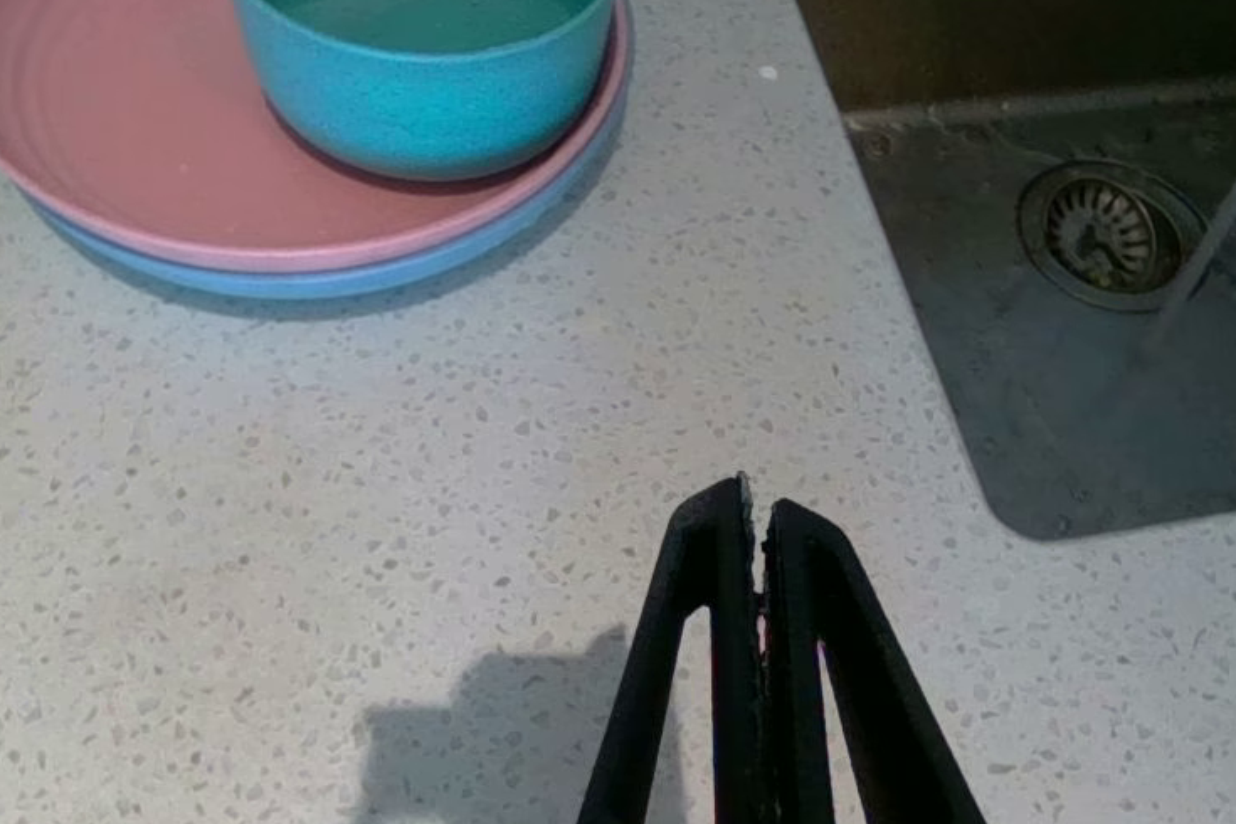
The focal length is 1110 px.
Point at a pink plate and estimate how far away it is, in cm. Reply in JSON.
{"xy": [95, 79], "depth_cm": 34.0}
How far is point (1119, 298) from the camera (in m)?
0.658
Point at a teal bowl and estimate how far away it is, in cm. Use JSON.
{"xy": [470, 100], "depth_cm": 29.9}
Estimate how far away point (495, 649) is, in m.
0.289
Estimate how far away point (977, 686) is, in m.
0.299
